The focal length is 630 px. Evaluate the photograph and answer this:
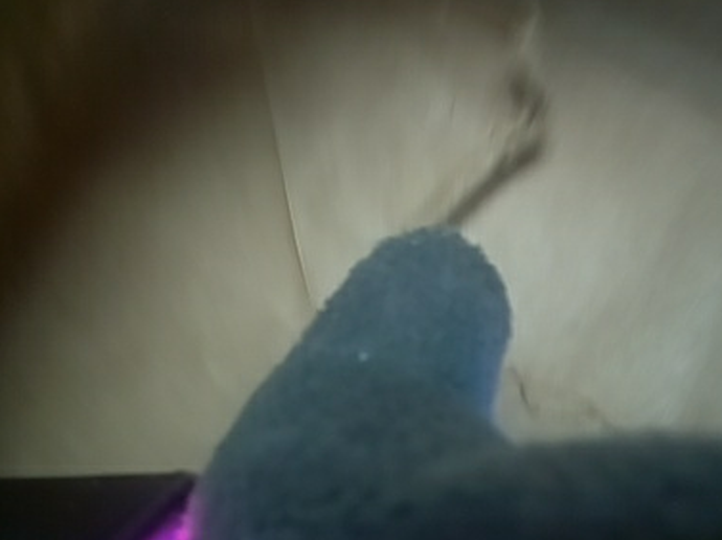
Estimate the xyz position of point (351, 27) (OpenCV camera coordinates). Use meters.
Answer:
(-0.002, -0.051, 0.134)

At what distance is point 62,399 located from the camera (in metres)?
0.134

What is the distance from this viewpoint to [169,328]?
13.3 cm

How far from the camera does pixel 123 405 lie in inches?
5.16

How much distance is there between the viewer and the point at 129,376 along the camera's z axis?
0.433ft

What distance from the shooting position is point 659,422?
116mm

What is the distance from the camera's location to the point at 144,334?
0.133m

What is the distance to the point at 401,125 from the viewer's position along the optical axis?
5.10 inches

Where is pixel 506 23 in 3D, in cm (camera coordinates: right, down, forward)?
(3.0, -5.0, 12.8)

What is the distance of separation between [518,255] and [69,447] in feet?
0.332

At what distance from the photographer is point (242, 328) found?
0.130 m

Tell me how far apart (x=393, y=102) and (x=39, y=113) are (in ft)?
0.267

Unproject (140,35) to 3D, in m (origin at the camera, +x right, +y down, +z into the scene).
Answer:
(-0.050, -0.054, 0.144)

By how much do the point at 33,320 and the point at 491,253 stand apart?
0.329 feet

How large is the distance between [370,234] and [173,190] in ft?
0.148

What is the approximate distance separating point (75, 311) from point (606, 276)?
0.111 metres

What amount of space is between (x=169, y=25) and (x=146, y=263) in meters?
0.054

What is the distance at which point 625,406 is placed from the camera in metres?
0.118
